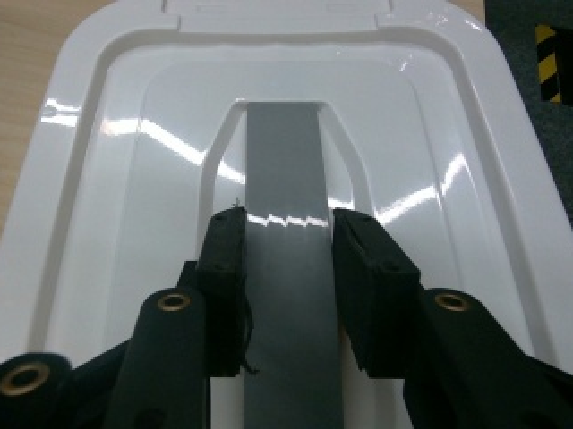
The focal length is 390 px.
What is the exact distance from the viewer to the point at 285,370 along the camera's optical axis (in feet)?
0.272

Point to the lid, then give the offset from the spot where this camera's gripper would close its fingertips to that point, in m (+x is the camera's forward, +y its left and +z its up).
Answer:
[487, 142], offset (0.023, -0.068, 0.031)

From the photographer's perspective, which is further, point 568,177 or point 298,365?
point 568,177

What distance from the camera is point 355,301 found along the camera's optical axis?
0.082m

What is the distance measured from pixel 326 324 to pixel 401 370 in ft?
0.059

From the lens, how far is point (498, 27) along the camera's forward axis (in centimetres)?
132.2

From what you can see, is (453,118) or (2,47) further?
(2,47)

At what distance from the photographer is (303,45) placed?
0.173m

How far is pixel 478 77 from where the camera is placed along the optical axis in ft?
0.507

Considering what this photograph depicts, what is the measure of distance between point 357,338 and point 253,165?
2.33 inches

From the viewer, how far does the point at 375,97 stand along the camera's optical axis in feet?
0.536

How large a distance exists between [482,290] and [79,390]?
100mm

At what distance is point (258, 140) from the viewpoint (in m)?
0.126

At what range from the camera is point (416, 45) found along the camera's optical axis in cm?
17.5

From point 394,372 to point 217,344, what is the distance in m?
0.036

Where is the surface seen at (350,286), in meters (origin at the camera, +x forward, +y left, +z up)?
(0.085, -0.013, -0.016)

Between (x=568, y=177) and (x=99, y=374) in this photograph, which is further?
(x=568, y=177)

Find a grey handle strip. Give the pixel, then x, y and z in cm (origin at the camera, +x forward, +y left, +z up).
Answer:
(283,161), at (11.8, 0.1, 1.6)

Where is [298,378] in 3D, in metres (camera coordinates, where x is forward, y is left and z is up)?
(0.082, -0.002, -0.035)
